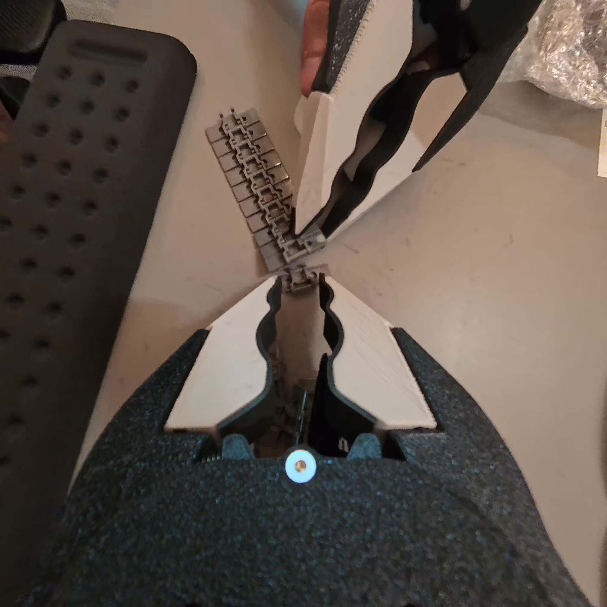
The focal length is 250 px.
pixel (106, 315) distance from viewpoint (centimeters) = 15.8
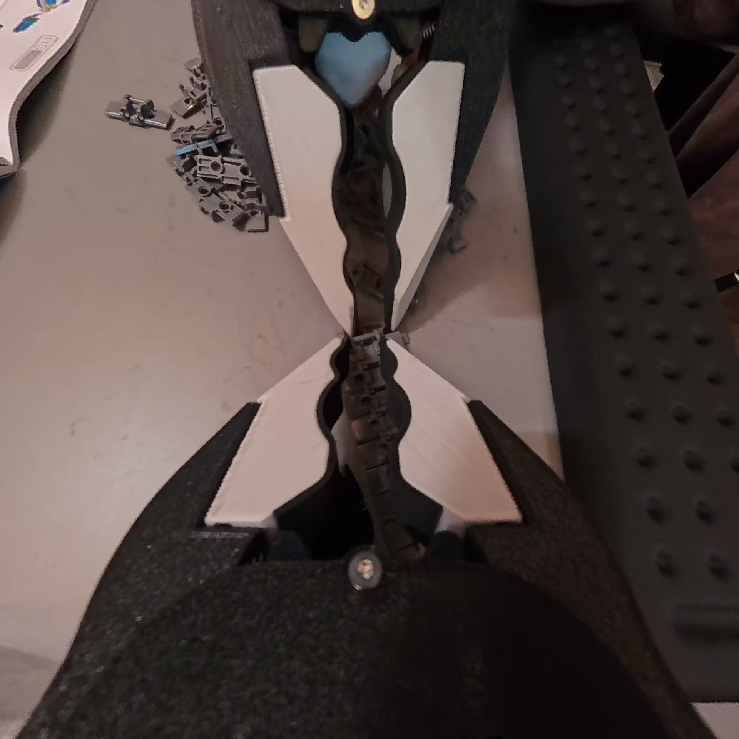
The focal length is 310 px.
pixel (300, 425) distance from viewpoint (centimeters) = 8.6
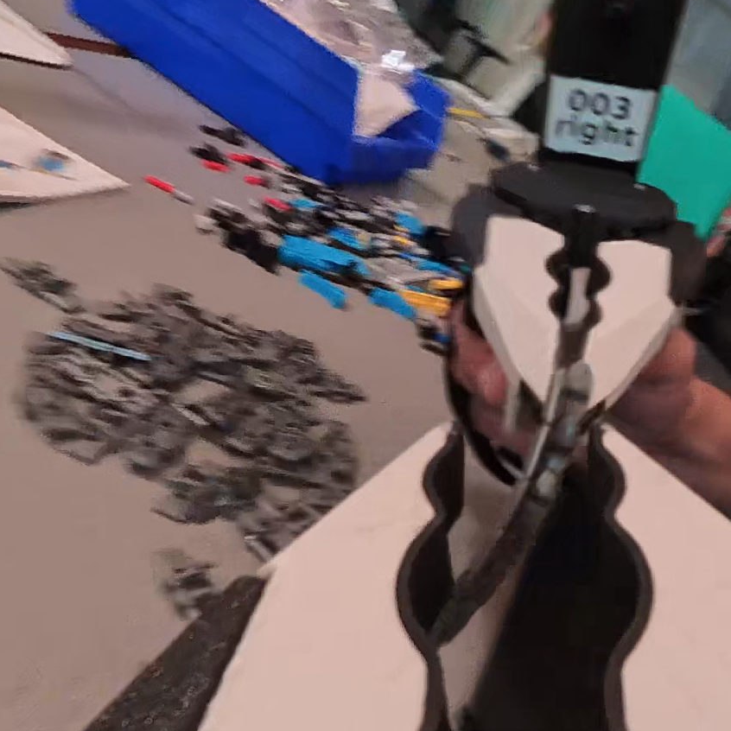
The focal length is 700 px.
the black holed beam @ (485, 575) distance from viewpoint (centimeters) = 14.0
